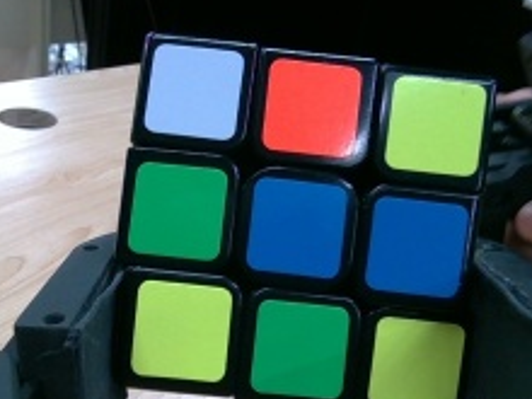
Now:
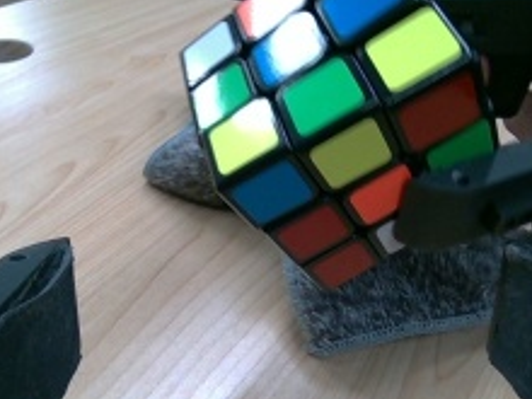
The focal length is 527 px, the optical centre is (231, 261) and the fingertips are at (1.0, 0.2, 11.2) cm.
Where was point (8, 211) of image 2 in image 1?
[27, 265]
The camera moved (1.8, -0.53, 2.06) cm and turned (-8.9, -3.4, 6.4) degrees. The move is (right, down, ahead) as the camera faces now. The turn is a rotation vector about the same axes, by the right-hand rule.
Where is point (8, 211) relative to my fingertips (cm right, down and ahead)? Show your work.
Same point in image 1: (27, 265)
Lens distortion: small
Without the rotation = (27, 265) rotated by (8.9, 3.4, -6.4) degrees = (58, 204)
Parallax in x = 58 - 8 = 50 px
Pixels from centre = 58 - 231 = -173 px
Depth = (focal length · move right - pixels from centre · move ahead) / parallax = (527 · 1.8 - (-173) · 2.06) / 50 = (948.6 - (-356.38)) / 50 = 1304.98 / 50 = 26.1 cm
Right of the camera = (x - centre x) · depth / focal length = (8 - 231) · 26.1 / 527 = -11.0 cm
Down from the camera = (y - centre y) · depth / focal length = (211 - 261) · 26.1 / 527 = -2.5 cm
Offset = (right, down, depth) - fingertips = (-11.0, -2.5, 26.1) - (1.0, 0.2, 11.2) = (-12.0, -2.7, 14.9) cm
If I closed now, would that point be between the fingertips? no
